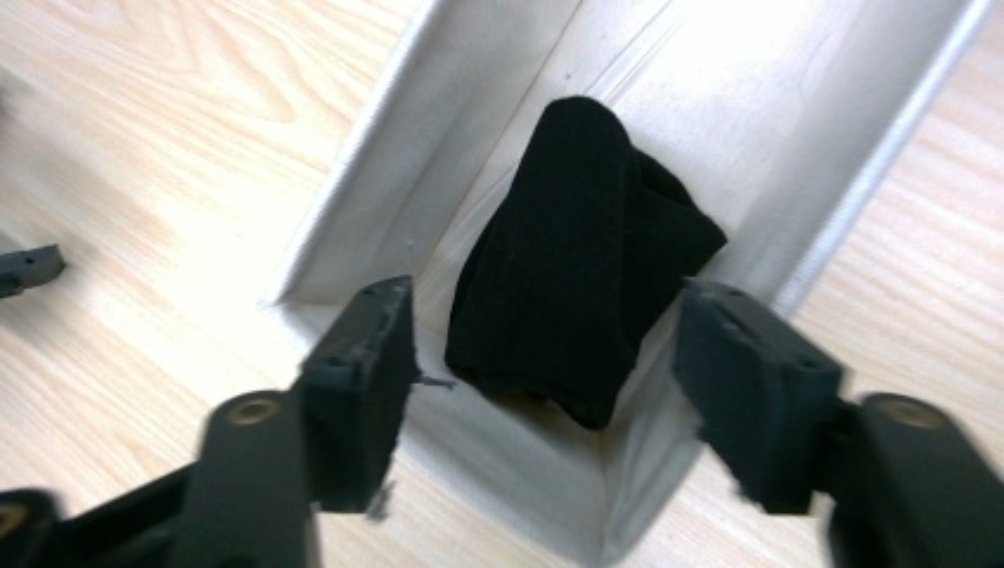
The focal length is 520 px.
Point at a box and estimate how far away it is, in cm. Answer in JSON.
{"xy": [356, 202], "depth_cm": 13.0}
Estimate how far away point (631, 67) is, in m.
0.203
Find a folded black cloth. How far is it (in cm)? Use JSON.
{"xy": [581, 285], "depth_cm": 14.1}
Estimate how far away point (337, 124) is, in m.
0.230
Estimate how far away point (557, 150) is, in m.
0.148
